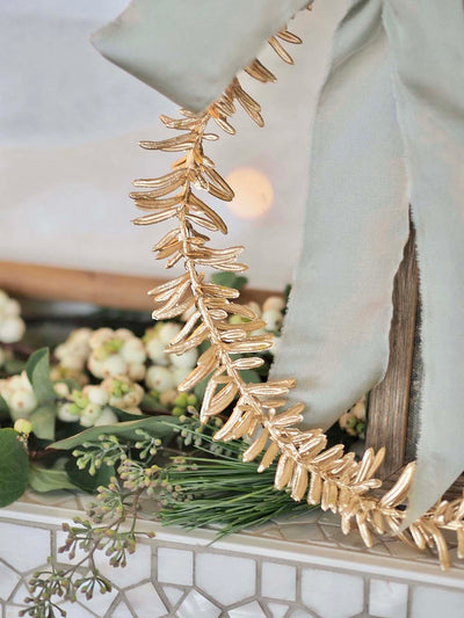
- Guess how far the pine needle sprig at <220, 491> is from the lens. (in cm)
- About 80.1 cm.
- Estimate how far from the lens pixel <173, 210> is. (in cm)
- About 70.0 cm.
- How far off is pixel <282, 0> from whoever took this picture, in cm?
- About 64.5 cm.
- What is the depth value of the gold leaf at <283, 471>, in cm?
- About 71.7 cm.
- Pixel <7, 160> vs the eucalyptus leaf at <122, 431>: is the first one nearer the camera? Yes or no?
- No.
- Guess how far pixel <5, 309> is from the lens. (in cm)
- About 102.7 cm.
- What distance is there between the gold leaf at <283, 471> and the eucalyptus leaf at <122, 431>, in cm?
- About 14.5 cm.
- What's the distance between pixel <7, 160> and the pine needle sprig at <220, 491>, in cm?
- About 41.8 cm.
